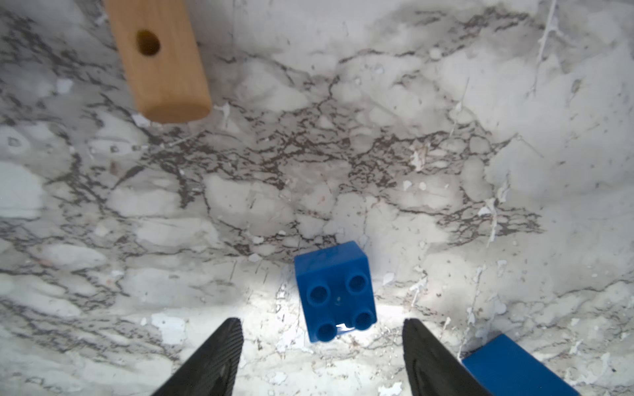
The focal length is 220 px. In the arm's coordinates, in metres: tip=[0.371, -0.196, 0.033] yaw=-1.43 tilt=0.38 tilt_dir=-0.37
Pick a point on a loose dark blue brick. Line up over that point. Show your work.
Loose dark blue brick: at (334, 291)
Going straight down, the gripper lands at: (320, 327)
Offset right in the image ≈ 0.006 m
Offset up in the image ≈ 0.015 m
Image right, in the arm's axes = (cos(yaw), sin(yaw)) = (cos(-1.43), sin(-1.43)) = (0.140, -0.990)
Image up, in the arm's axes = (-sin(yaw), cos(yaw)) = (0.990, 0.140)
Move = offset right × image right + offset up × image up = 0.006 × (0.140, -0.990) + 0.015 × (0.990, 0.140) = (0.016, -0.004) m
New position = tip + move = (0.371, -0.196) + (0.016, -0.004) = (0.387, -0.200) m
Length of the move = √(0.016² + (-0.004)²) = 0.016 m
Lined up already (within 0.02 m)? 0.016 < 0.02, so yes
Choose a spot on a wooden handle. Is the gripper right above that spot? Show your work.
Wooden handle: at (159, 58)
Going straight down, the gripper lands at: (320, 327)
Offset right in the image ≈ -0.050 m
Offset up in the image ≈ 0.094 m
Image right, in the arm's axes = (cos(yaw), sin(yaw)) = (cos(-1.43), sin(-1.43)) = (0.140, -0.990)
Image up, in the arm's axes = (-sin(yaw), cos(yaw)) = (0.990, 0.140)
Move = offset right × image right + offset up × image up = -0.050 × (0.140, -0.990) + 0.094 × (0.990, 0.140) = (0.086, 0.063) m
New position = tip + move = (0.371, -0.196) + (0.086, 0.063) = (0.457, -0.133) m
Length of the move = √(0.086² + 0.063²) = 0.107 m
Lined up (within 0.02 m)? 0.107 ≥ 0.02, so no
